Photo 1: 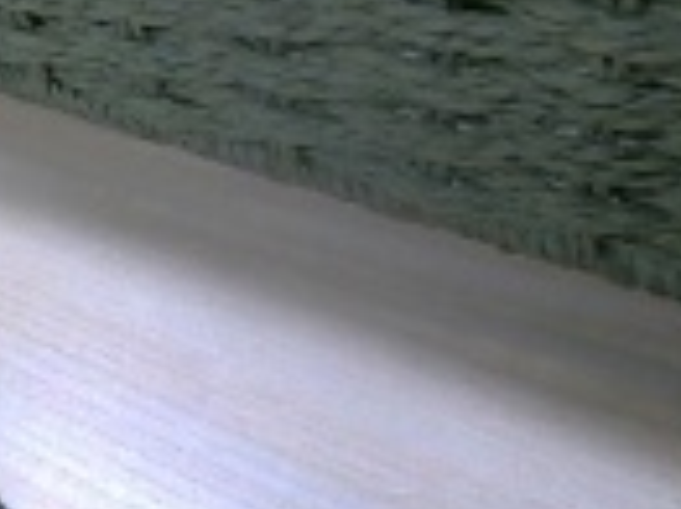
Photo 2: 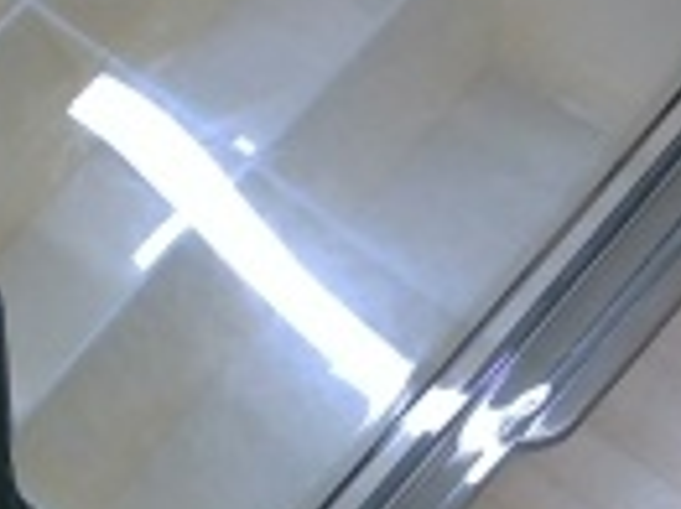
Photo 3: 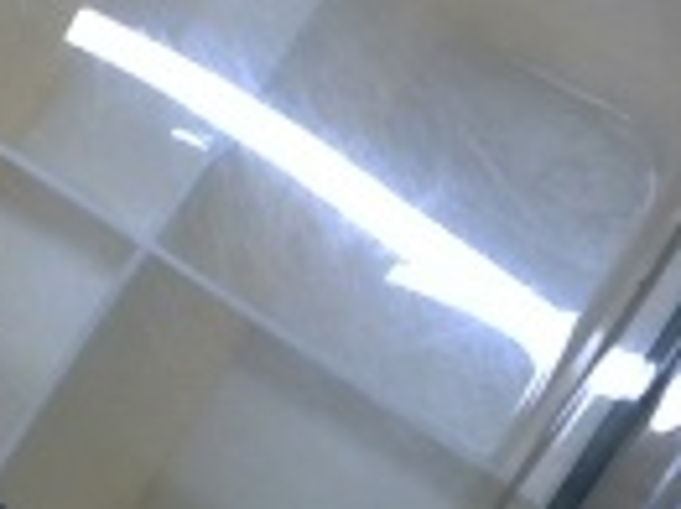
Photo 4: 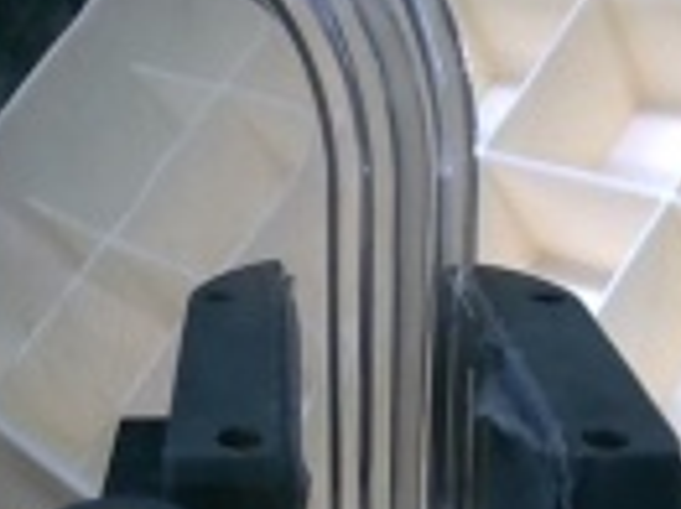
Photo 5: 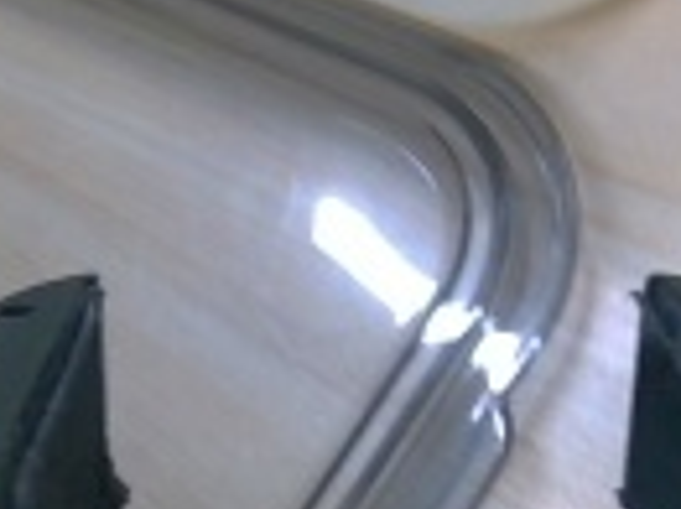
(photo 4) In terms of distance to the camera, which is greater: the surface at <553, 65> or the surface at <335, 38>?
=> the surface at <553, 65>
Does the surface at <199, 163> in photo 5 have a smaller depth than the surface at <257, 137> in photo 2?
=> yes
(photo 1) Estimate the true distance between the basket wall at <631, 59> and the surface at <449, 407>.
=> 55 mm
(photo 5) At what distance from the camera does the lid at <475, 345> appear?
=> 132 mm
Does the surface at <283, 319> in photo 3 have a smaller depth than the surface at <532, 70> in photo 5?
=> no
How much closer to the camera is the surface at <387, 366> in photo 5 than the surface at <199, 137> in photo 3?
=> 57 mm
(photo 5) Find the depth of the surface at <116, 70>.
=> 174 mm
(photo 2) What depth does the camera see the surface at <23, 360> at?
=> 229 mm
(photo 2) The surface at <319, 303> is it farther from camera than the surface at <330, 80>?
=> yes
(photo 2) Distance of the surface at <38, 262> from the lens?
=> 237 mm
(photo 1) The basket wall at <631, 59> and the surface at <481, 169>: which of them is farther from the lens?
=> the surface at <481, 169>
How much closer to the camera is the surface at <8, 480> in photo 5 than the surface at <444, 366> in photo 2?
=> 61 mm
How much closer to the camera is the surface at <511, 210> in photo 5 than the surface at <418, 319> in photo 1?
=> 37 mm
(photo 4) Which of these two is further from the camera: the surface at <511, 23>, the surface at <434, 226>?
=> the surface at <511, 23>
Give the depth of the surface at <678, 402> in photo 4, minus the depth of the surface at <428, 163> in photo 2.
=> 56 mm
